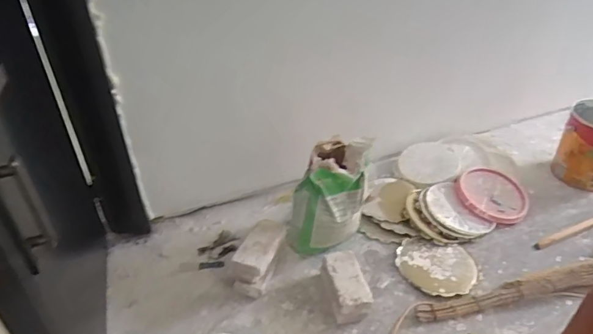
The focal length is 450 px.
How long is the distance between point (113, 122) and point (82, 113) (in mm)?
106

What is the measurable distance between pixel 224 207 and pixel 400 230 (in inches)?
30.10

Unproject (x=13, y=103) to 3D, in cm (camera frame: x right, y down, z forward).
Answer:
(-94.5, -21.1, 151.9)

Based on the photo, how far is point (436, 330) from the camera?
5.042 feet

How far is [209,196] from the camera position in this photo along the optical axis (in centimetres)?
201.2

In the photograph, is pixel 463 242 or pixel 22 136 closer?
pixel 22 136

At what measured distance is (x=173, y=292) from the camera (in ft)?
5.368

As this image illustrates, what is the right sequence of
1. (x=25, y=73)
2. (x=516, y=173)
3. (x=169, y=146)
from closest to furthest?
(x=25, y=73)
(x=169, y=146)
(x=516, y=173)

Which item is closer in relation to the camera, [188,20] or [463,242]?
[188,20]

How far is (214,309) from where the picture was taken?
1608mm

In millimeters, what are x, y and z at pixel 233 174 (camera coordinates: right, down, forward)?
(-280, 31, 2032)

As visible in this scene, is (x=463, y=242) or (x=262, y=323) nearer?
(x=262, y=323)

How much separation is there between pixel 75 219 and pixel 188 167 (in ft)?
1.599

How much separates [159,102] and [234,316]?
818 millimetres

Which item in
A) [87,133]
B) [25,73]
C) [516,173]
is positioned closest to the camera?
[25,73]

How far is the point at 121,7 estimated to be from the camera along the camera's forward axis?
1.428m

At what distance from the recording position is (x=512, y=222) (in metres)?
1.969

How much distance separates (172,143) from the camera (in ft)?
6.058

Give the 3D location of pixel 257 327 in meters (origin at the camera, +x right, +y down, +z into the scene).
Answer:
(-0.135, 0.560, 1.587)

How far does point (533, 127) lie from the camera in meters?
2.619

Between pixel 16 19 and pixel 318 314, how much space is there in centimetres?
135.4

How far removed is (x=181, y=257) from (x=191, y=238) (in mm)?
164

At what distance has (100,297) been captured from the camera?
5.110ft
